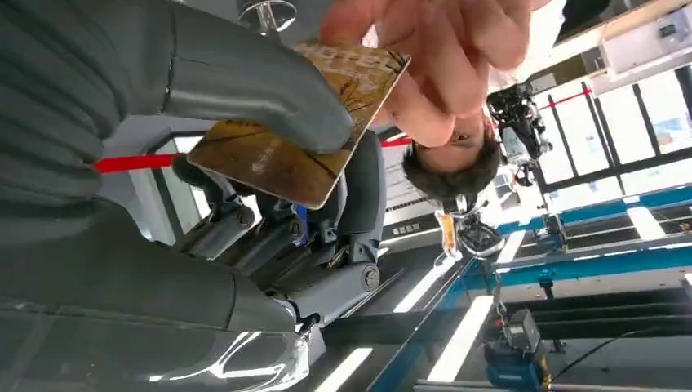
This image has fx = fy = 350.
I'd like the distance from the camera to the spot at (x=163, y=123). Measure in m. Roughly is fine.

3.1 metres

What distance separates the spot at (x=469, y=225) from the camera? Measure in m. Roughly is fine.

2.0 metres

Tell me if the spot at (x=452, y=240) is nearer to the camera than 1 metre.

no

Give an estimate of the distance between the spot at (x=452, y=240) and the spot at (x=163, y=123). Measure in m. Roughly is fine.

2.6 metres

